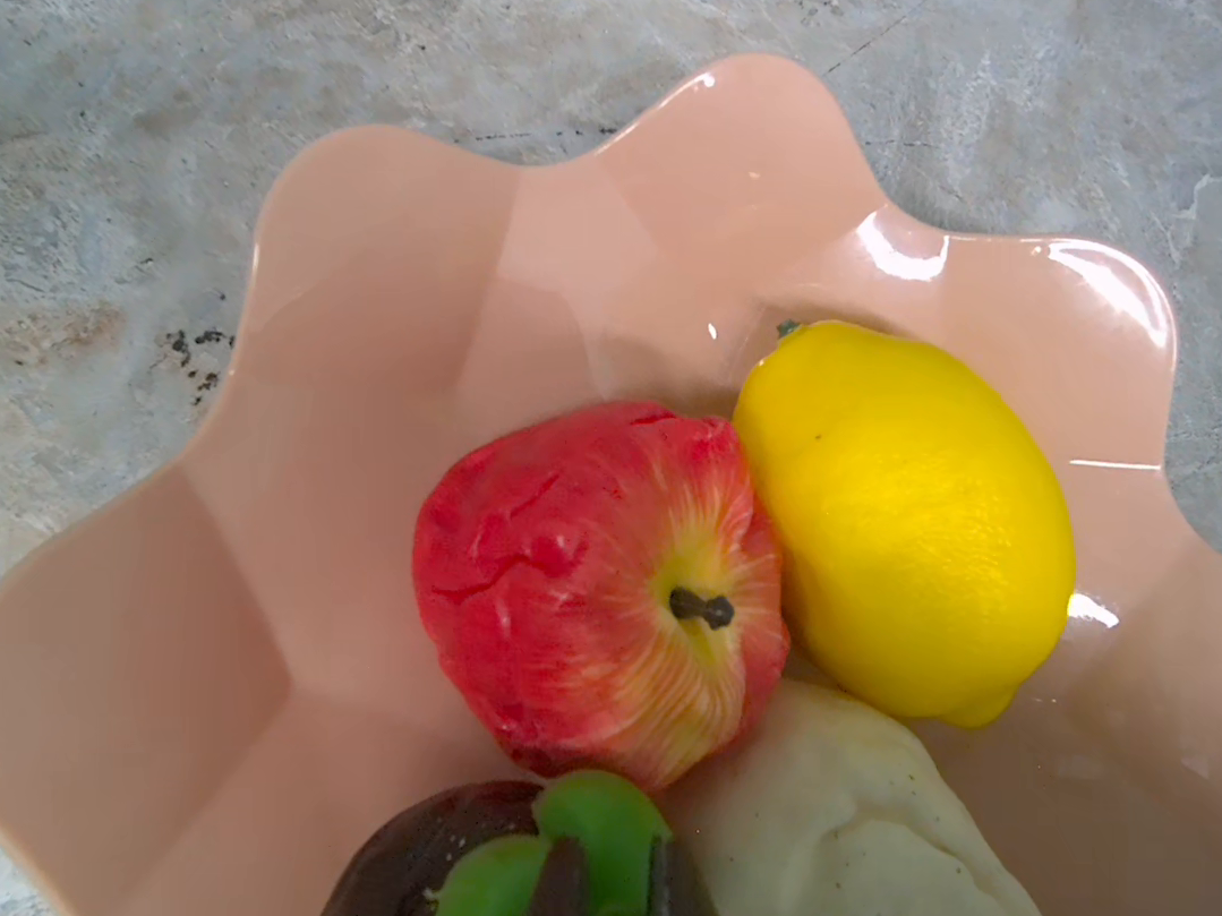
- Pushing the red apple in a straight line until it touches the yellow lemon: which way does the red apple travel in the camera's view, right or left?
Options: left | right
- right
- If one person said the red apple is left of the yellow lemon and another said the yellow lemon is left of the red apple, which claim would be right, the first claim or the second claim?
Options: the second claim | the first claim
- the first claim
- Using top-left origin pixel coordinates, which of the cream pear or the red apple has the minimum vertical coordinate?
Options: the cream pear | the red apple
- the red apple
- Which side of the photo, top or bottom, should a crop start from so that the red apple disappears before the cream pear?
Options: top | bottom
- top
